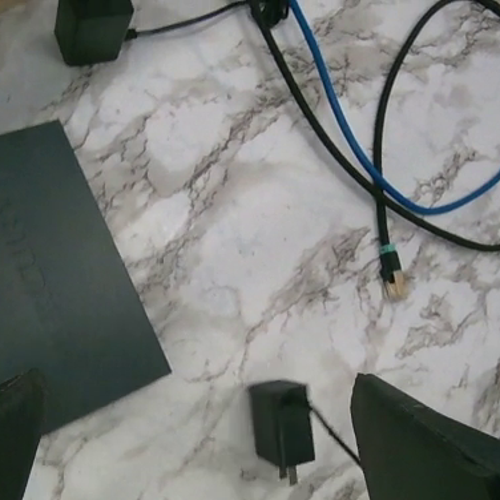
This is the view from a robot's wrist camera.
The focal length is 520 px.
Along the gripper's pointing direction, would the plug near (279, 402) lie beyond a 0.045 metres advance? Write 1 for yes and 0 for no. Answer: 1
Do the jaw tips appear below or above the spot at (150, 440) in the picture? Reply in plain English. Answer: The jaw tips appear above the spot at (150, 440) in the picture.
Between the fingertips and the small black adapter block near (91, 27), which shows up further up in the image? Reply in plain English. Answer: In the image, the small black adapter block near (91, 27) appears further up.
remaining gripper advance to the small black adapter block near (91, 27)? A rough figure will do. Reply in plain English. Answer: The fingertips would draw level with the small black adapter block near (91, 27) after a forward move of 0.23 metres.
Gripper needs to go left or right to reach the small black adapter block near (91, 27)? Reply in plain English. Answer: Compared with the jaws, the small black adapter block near (91, 27) is off to the left.
